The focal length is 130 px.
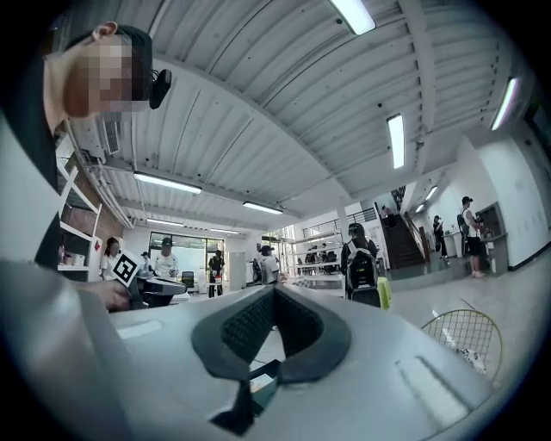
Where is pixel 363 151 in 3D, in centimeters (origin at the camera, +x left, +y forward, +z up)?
(-162.6, 195.3, 127.8)

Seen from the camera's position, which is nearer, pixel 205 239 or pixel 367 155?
pixel 367 155

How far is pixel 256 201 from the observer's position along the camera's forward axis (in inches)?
135.25

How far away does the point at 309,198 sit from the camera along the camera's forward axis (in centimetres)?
362.8

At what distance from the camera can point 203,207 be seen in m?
3.522

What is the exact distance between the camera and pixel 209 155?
6.104 ft

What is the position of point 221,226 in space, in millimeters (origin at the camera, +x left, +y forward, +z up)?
(2068, 4789, -216)

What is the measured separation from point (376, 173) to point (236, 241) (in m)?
5.634

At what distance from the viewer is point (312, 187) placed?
2.815 metres

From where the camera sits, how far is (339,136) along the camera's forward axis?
1695 mm

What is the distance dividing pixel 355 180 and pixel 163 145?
3963 mm

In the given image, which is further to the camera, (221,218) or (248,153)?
(221,218)

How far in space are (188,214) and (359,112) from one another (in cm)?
481.4

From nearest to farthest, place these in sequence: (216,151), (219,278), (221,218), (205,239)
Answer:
(216,151)
(219,278)
(221,218)
(205,239)

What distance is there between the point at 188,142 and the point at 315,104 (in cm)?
181.4

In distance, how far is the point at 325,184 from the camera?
9.726ft

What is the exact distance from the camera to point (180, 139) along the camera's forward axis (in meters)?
1.460

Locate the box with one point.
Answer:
(258,386)
